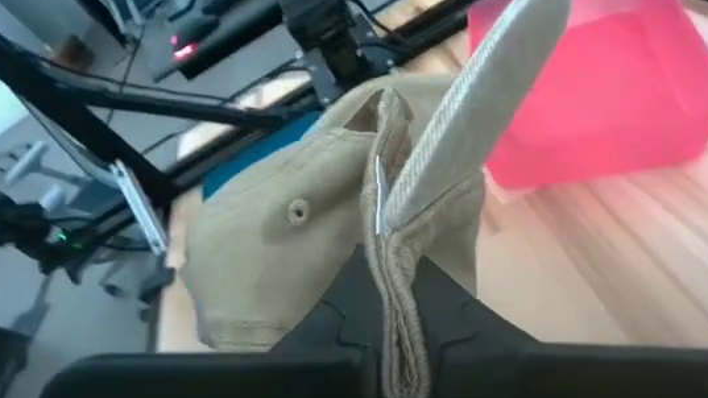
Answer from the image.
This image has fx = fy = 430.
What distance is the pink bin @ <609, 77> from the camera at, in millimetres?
I'd estimate 452 millimetres.
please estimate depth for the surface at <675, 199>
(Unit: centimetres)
Depth: 34.9 centimetres.
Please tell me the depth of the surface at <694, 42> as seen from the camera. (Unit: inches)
13.9 inches, roughly.
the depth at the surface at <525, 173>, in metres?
It's about 0.399 metres away.
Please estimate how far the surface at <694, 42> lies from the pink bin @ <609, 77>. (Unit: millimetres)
It's about 100 millimetres.
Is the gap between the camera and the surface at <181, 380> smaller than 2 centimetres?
Nope.
